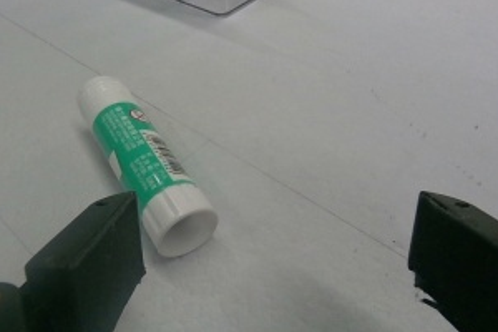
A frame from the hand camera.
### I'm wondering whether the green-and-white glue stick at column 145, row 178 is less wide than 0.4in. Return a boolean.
False

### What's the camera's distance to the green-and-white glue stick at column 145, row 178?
13.5cm

